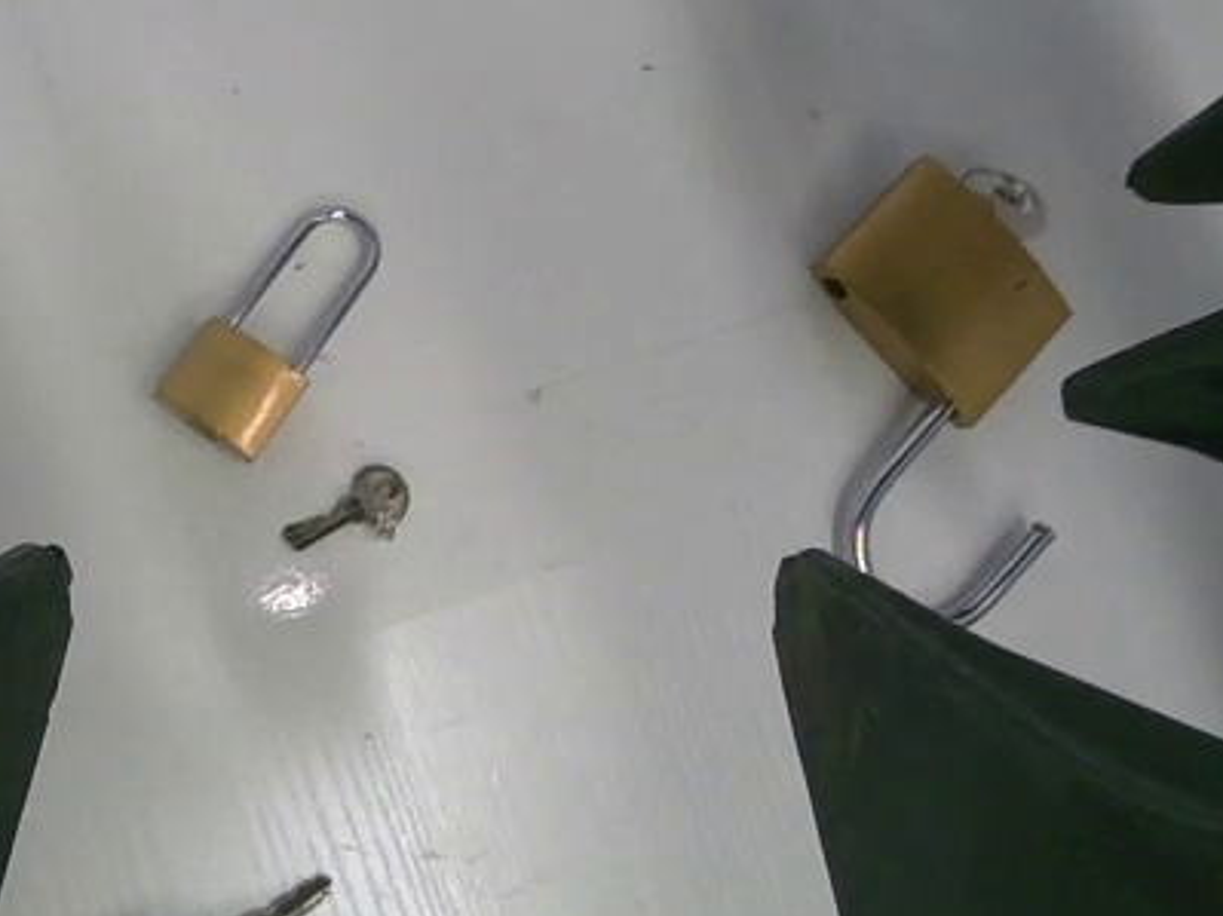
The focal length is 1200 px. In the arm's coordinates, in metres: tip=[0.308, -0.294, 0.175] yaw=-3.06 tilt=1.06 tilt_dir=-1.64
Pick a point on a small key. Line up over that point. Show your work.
Small key: pixel (381, 497)
Where the gripper would land: (260, 602)
Gap right in the picture ≈ 0.030 m
Gap up in the picture ≈ 0.028 m
Picture right, in the arm's axes = (cos(yaw), sin(yaw)) = (cos(-3.06), sin(-3.06)) = (-0.997, -0.082)
Picture up, in the arm's axes = (-sin(yaw), cos(yaw)) = (0.082, -0.997)
Move = gap right × picture right + gap up × picture up = 0.030 × (-0.997, -0.082) + 0.028 × (0.082, -0.997) = (-0.028, -0.030) m
New position = tip + move = (0.308, -0.294) + (-0.028, -0.030) = (0.280, -0.324) m
Length of the move = √((-0.028)² + (-0.030)²) = 0.041 m
Lined up to begin with (within 0.02 m)? 0.041 ≥ 0.02, so no
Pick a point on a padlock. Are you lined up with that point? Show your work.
Padlock: pixel (231, 384)
Where the gripper would land: (260, 602)
Gap right in the picture ≈ -0.011 m
Gap up in the picture ≈ 0.054 m
Picture right, in the arm's axes = (cos(yaw), sin(yaw)) = (cos(-3.06), sin(-3.06)) = (-0.997, -0.082)
Picture up, in the arm's axes = (-sin(yaw), cos(yaw)) = (0.082, -0.997)
Move = gap right × picture right + gap up × picture up = -0.011 × (-0.997, -0.082) + 0.054 × (0.082, -0.997) = (0.015, -0.053) m
New position = tip + move = (0.308, -0.294) + (0.015, -0.053) = (0.323, -0.347) m
Length of the move = √(0.015² + (-0.053)²) = 0.055 m
Lined up (within 0.02 m)? 0.055 ≥ 0.02, so no
